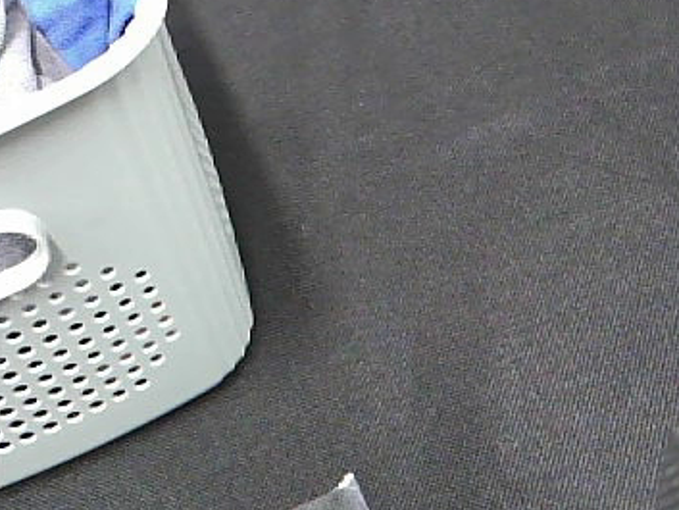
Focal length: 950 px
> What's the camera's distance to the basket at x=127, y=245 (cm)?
around 34.8 cm
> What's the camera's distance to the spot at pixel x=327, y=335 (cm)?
around 45.2 cm
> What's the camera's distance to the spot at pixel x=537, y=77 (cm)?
around 54.6 cm
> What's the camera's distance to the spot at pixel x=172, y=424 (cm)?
around 43.4 cm
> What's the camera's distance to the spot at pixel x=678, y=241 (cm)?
around 45.4 cm
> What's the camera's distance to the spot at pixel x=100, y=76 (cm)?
around 29.0 cm
